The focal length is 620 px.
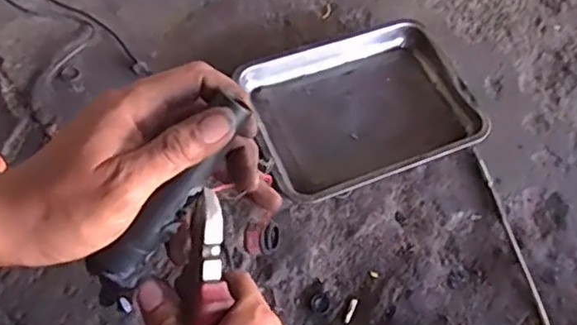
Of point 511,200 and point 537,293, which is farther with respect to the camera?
point 511,200

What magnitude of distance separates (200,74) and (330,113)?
66.0cm

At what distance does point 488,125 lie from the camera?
37.00 inches

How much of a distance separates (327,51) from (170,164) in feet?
2.384

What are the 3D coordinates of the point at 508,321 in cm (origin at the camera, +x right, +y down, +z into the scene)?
(30.1, 21.6, 82.8)

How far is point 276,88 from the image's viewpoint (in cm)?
100.2

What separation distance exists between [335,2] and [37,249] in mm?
884

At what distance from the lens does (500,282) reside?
0.855m

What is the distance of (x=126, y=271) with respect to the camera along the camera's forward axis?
14.34 inches

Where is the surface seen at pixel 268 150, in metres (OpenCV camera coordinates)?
(-0.027, -0.018, 0.916)

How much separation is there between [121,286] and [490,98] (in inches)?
31.56

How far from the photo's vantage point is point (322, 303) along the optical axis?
850 mm

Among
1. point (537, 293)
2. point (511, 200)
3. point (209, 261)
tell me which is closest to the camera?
point (209, 261)

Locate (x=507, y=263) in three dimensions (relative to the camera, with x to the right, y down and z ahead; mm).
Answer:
(315, 144, 869)

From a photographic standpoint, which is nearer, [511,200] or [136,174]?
[136,174]

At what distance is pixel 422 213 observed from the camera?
0.906m

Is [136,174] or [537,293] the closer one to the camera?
[136,174]

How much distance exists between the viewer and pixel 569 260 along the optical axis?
86.2 cm

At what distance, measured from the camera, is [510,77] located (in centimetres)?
103.9

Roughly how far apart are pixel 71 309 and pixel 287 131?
1.284 feet

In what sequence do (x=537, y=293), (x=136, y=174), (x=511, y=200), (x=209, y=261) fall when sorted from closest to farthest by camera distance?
(x=136, y=174)
(x=209, y=261)
(x=537, y=293)
(x=511, y=200)

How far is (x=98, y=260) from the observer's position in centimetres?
36.6

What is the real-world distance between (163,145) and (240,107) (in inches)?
1.87
